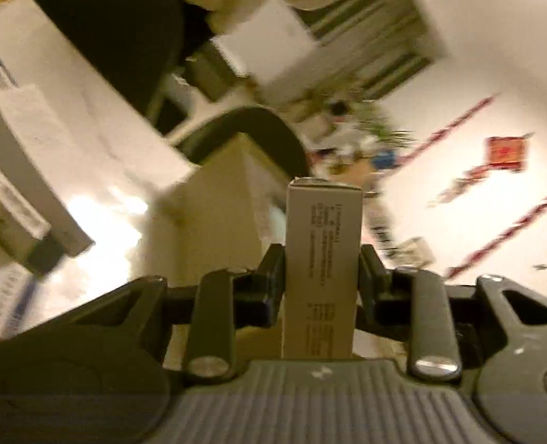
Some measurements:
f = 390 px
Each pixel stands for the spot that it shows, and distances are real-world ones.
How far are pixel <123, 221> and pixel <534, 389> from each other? 0.39 metres.
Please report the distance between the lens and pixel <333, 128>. 4.47 metres.
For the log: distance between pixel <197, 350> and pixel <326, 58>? 5.17 metres.
